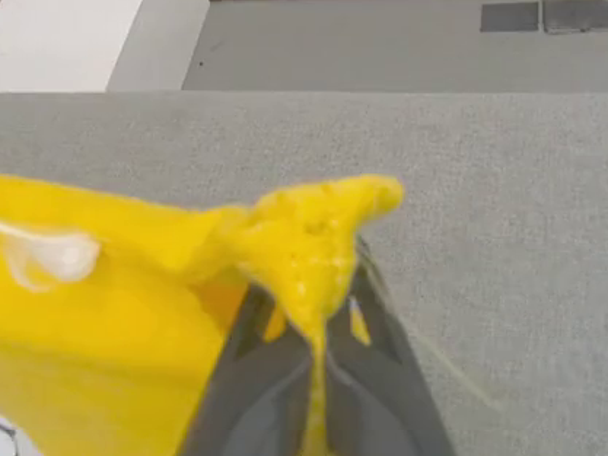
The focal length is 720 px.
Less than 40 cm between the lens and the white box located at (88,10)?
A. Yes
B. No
B
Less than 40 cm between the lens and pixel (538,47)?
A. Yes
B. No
B
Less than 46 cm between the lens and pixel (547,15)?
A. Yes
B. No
B
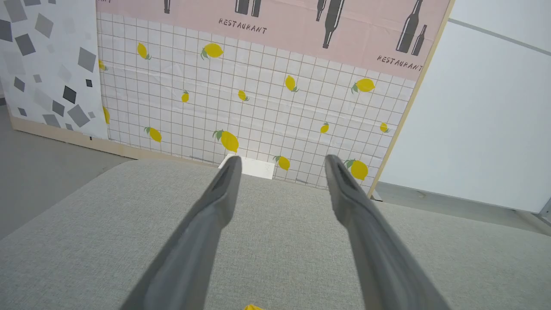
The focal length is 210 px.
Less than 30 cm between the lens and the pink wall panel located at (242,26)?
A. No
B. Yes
A
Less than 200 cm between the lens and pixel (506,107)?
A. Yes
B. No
A
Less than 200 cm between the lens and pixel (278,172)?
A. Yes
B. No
A
